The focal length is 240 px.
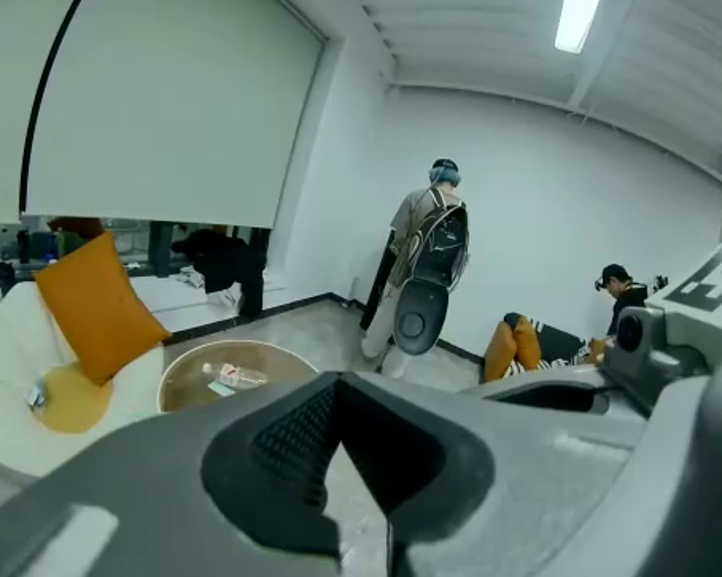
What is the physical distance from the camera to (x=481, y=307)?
2315 mm

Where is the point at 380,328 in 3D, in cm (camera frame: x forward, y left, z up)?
(184.5, -15.2, -30.5)

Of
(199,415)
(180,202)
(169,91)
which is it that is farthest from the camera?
(180,202)

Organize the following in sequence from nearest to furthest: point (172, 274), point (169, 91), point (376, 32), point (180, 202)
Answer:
point (169, 91), point (180, 202), point (172, 274), point (376, 32)

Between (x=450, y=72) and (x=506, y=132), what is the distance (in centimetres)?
86.0

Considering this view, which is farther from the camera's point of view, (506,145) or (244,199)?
(506,145)

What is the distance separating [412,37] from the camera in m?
1.480

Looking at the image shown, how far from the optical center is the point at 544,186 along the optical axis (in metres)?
1.845

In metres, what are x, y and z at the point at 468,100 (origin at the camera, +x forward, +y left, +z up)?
(1.921, -1.155, 1.865)

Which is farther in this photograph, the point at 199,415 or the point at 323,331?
the point at 323,331

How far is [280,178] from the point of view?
178.2 centimetres

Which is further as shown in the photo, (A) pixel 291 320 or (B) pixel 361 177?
(B) pixel 361 177

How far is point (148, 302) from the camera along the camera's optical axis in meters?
1.096

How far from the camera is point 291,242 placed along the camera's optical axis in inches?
77.88

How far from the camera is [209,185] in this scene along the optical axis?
127.9cm

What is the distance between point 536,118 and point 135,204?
3.276 m

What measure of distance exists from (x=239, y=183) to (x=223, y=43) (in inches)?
37.27

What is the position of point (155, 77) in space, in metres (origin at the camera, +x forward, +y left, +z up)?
(0.669, 1.043, 1.055)

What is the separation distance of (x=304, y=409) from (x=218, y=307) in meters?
1.773

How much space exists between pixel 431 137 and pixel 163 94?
237.2cm

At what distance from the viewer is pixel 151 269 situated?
4.086 ft

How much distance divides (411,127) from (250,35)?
1.825 metres

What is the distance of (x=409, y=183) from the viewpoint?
94.47 inches
